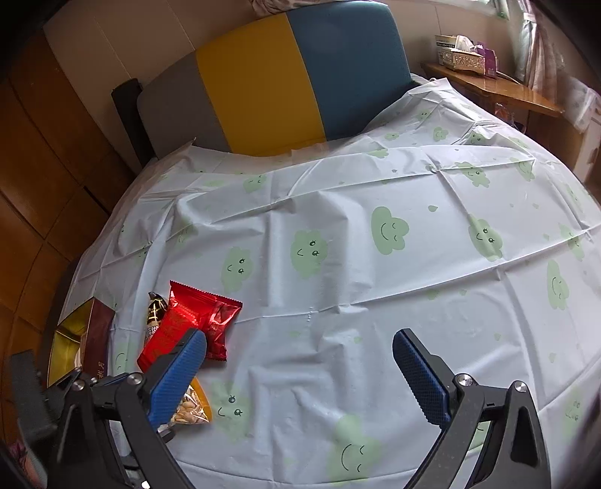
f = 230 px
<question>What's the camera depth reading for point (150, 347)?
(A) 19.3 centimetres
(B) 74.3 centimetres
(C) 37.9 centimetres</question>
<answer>A</answer>
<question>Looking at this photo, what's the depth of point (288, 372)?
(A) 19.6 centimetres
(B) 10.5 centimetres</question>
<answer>A</answer>
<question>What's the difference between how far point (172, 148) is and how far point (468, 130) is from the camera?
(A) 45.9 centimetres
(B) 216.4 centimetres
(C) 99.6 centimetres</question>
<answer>A</answer>
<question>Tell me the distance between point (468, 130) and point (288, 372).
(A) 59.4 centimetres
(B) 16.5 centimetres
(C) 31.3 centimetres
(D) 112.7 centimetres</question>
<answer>A</answer>
